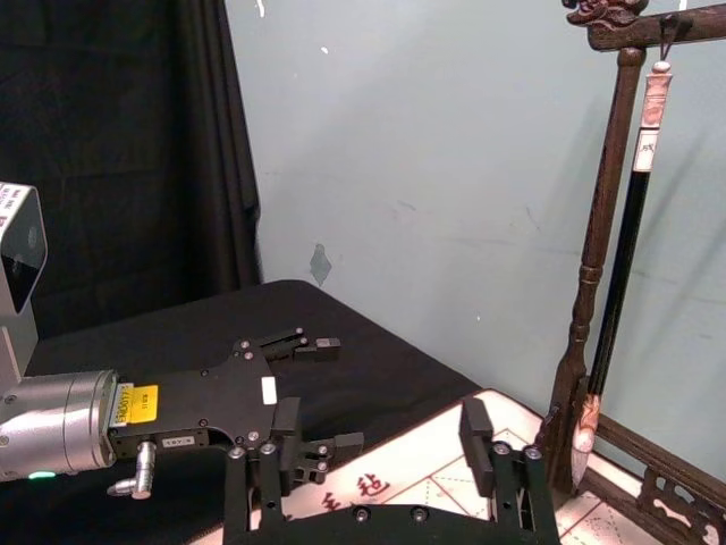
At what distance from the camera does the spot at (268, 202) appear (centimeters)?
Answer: That's 85.2 cm.
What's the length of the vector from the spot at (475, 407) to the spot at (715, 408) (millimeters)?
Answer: approx 285 mm
